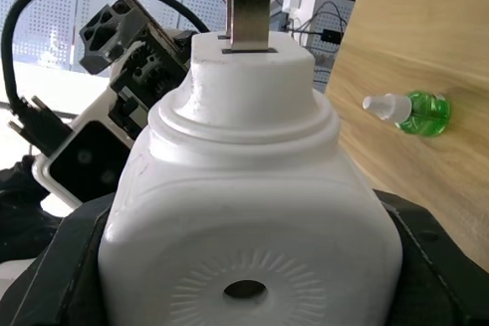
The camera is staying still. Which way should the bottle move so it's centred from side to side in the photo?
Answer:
left
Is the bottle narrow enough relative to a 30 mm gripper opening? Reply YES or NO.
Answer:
NO
